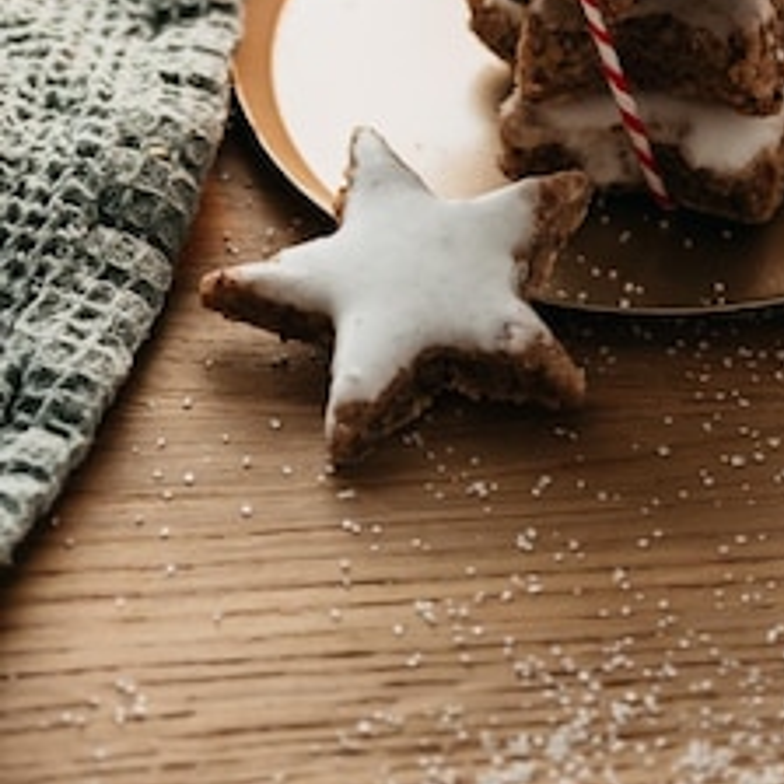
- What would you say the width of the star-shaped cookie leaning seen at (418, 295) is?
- around 1.7 inches
